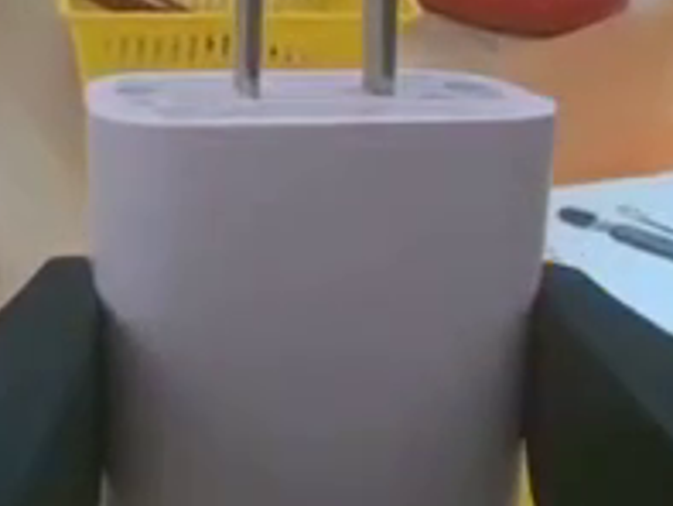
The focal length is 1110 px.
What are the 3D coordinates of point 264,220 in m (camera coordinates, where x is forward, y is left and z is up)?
(0.091, 0.006, 0.003)

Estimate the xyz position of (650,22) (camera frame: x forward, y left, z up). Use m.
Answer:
(0.494, -0.136, 0.101)

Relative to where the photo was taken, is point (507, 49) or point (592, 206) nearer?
point (592, 206)

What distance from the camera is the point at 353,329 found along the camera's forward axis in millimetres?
94

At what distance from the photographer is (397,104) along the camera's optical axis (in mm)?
97

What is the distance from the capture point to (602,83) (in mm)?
490

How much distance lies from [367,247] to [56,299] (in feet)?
0.088

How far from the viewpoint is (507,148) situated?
0.305 ft

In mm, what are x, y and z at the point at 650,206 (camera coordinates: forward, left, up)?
(461, -125, 19)

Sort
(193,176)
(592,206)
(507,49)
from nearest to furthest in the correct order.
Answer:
1. (193,176)
2. (592,206)
3. (507,49)

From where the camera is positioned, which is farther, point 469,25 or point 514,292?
point 469,25

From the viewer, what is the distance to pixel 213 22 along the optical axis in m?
0.449

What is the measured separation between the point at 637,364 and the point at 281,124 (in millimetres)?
33

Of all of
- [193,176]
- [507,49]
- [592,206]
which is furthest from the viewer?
[507,49]

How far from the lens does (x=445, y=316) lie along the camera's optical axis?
0.314 feet

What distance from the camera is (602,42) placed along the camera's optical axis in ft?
1.556

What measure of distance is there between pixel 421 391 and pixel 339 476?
0.033ft

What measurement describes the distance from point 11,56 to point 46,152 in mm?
78

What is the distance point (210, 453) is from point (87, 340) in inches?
0.59

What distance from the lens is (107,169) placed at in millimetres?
91

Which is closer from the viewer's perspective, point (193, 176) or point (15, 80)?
point (193, 176)

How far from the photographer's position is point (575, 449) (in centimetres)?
9.2
